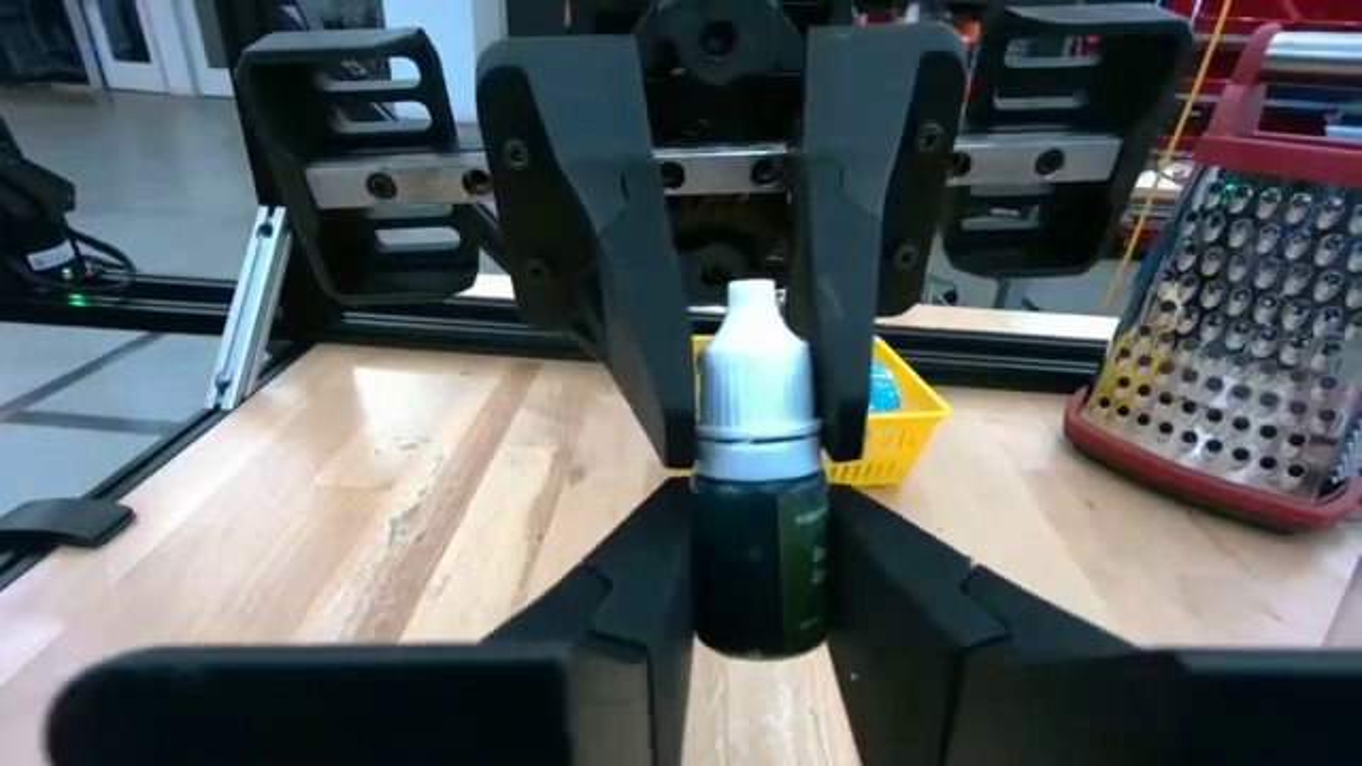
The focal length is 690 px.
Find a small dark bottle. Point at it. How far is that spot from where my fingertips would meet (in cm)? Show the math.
Where the fingertips would meet: pixel (751, 502), depth ≈ 10.9 cm
Small dark bottle: pixel (758, 550), depth ≈ 8.7 cm
Ahead = object depth - fingertip depth = 8.7 - 10.9 = -2.2 cm
Right of the fingertips ≈ -0.1 cm
Down from the fingertips ≈ 0.2 cm
Total distance = sqrt(ahead^2 + right^2 + down^2) = sqrt((-2.2)^2 + (-0.1)^2 + 0.2^2) = 2.2 cm
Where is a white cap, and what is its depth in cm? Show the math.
Pixel: (758, 424)
Edges: (701, 379), (811, 379)
Size in pixels = 811 - 701 = 110 px
Real size ≈ 1.4 cm
Depth = focal length * real size / size in pixels = 690 * 1.4 / 110 = 8.8 cm
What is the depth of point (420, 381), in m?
0.497
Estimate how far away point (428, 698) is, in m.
0.035
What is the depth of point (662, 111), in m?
0.143
